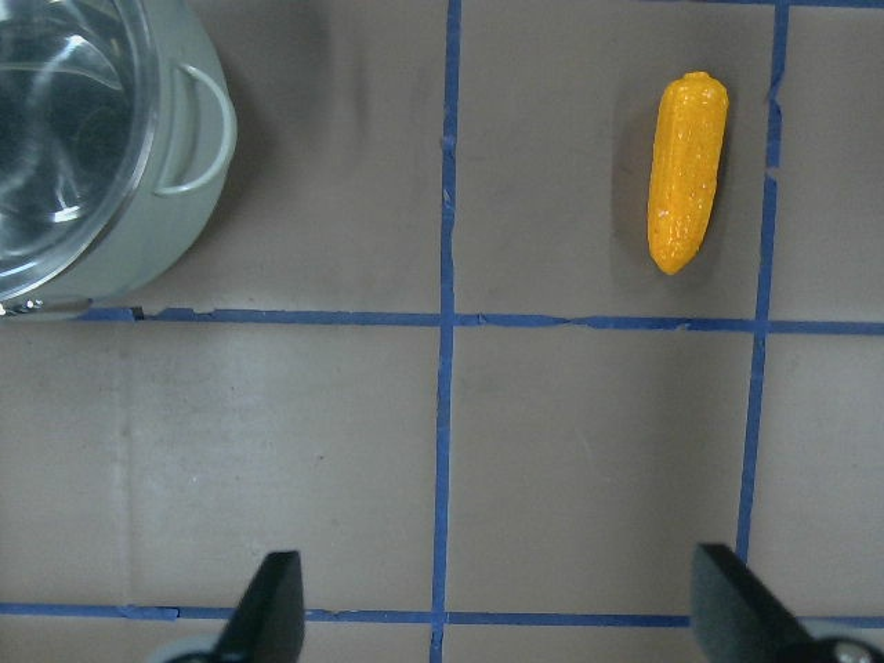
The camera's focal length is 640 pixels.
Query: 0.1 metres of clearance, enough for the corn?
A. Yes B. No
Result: A.
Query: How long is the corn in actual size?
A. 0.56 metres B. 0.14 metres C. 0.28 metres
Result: B.
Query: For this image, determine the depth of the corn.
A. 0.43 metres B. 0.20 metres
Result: A.
